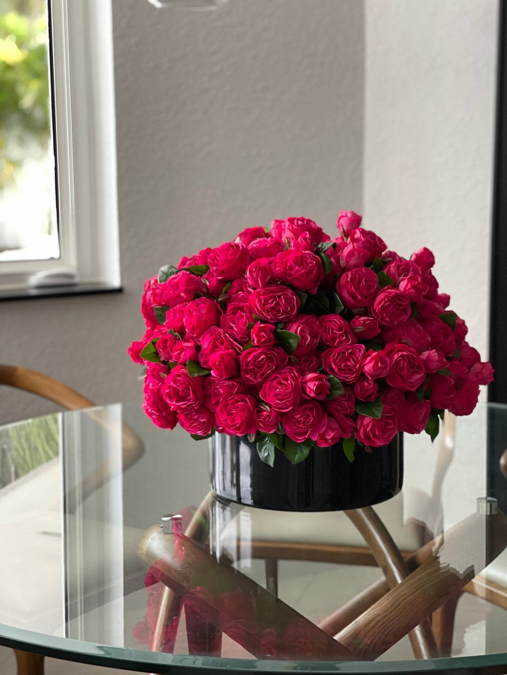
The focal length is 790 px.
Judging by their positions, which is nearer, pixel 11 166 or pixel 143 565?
pixel 143 565

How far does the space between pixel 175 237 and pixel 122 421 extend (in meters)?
1.07

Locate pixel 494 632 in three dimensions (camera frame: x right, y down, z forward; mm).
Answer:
(265, 325, 867)

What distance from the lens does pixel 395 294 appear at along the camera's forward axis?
0.98m

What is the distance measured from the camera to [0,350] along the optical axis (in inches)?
92.6

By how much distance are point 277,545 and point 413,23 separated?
221 cm

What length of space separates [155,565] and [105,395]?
162cm

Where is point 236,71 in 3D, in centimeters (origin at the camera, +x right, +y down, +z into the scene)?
(-6, -92, 272)

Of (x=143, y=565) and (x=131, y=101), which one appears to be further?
(x=131, y=101)

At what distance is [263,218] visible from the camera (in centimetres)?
283

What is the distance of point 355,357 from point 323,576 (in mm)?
300

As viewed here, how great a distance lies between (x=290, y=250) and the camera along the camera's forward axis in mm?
1001

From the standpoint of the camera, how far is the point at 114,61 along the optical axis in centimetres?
249

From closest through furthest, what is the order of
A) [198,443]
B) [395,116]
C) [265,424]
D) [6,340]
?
[265,424]
[198,443]
[6,340]
[395,116]

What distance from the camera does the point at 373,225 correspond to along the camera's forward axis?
117 inches

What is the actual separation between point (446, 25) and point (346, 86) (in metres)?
0.45

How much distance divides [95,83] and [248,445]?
6.06 ft

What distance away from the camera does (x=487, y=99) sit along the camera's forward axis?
245 centimetres

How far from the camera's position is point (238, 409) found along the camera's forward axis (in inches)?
37.6

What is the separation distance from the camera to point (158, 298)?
108cm

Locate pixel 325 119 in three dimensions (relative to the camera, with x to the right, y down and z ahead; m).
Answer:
(0.26, -0.80, 2.90)

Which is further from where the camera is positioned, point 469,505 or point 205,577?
point 469,505

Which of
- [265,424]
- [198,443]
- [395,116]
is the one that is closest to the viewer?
[265,424]
